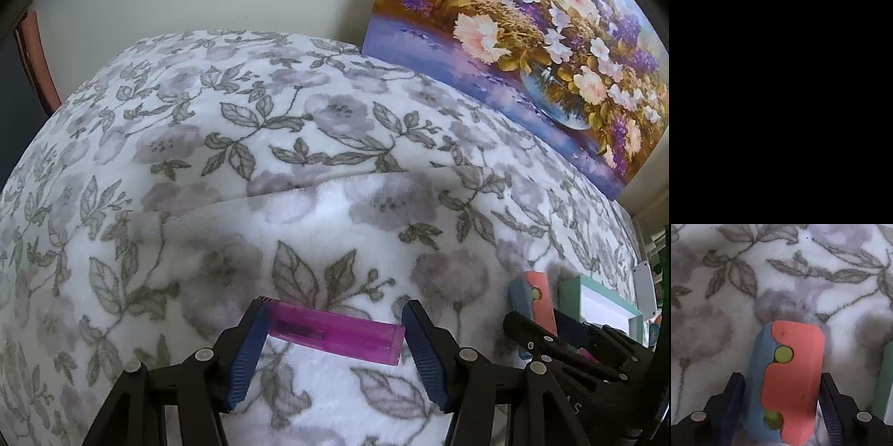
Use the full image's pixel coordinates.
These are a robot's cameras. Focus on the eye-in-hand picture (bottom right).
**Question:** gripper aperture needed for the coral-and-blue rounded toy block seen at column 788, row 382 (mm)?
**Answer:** 42 mm.

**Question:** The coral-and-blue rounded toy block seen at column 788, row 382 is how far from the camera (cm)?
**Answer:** 10.5 cm.

